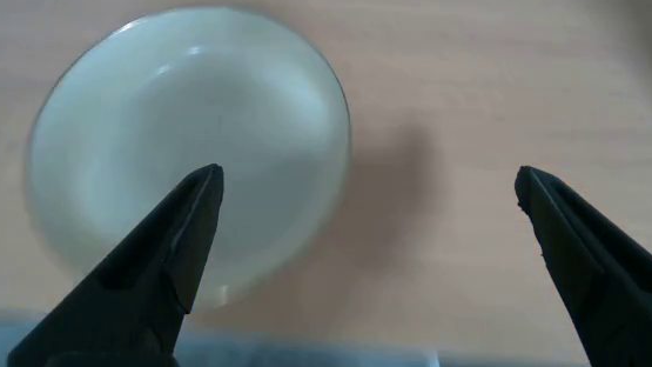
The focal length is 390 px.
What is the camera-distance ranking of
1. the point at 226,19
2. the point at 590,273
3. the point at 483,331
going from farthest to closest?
the point at 226,19, the point at 483,331, the point at 590,273

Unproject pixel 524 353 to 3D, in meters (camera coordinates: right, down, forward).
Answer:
(0.079, 0.068, 0.148)

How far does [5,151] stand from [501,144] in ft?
0.796

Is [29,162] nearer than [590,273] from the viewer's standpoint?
No

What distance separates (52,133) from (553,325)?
9.68 inches

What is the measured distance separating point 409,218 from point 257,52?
0.120 meters

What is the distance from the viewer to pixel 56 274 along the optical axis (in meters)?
0.169

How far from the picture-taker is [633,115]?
7.34 inches

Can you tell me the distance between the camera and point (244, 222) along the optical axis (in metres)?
0.174

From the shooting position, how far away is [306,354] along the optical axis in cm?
15.5

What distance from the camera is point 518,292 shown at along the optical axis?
0.514 feet

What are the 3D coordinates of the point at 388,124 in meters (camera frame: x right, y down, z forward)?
(0.031, -0.030, 0.191)

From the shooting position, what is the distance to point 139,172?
186 millimetres

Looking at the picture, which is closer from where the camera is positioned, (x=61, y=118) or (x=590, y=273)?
(x=590, y=273)

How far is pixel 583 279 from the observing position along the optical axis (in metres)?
0.084

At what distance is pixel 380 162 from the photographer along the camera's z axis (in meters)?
0.182

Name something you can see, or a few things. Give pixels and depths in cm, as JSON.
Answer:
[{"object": "dish", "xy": [193, 151], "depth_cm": 18.9}]

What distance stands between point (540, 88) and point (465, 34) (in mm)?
51
